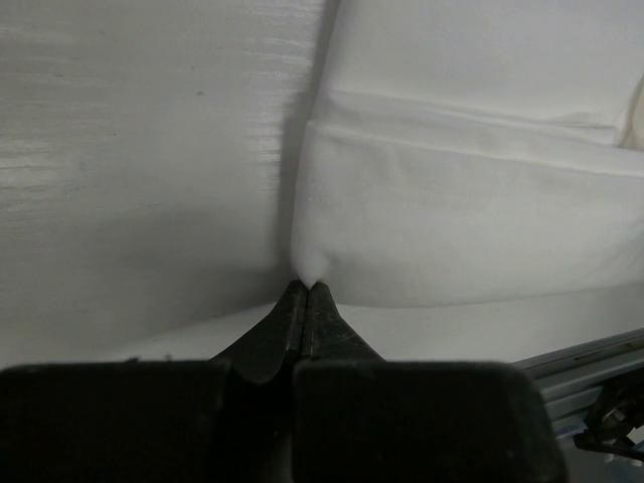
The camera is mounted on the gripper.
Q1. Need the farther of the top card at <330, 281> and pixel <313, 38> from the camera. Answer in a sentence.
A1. I can't spot any top card.

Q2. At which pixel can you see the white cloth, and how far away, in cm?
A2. <453, 231>, 16 cm

